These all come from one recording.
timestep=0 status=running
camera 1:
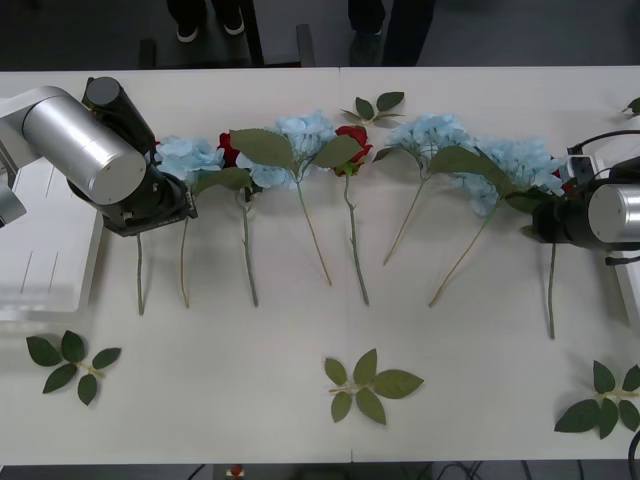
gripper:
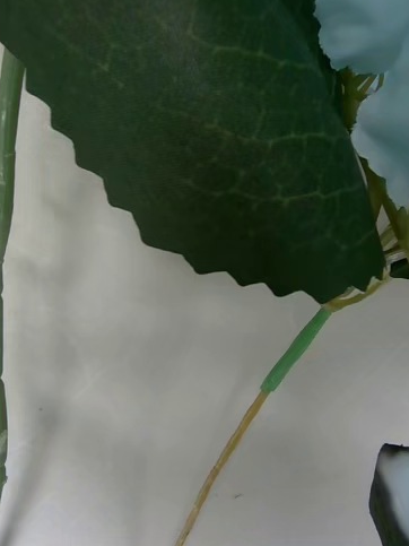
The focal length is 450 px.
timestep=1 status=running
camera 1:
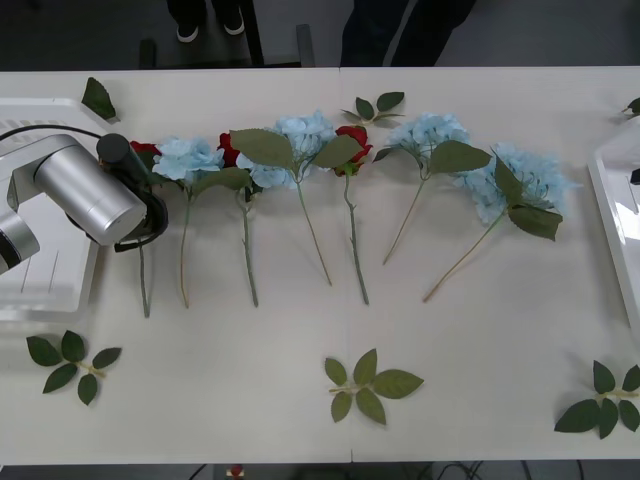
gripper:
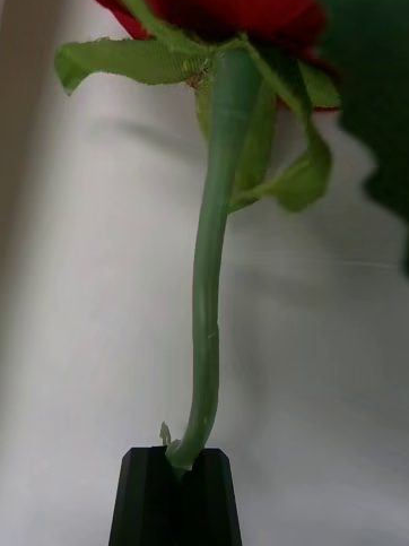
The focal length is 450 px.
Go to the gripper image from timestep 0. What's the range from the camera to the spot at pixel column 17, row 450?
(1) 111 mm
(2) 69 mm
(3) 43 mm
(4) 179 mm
4
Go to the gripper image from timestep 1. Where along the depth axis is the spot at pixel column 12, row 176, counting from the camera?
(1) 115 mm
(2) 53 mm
1
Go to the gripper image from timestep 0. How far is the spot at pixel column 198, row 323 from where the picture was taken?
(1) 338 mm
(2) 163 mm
2
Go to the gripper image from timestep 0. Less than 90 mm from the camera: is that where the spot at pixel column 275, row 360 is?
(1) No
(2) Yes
1
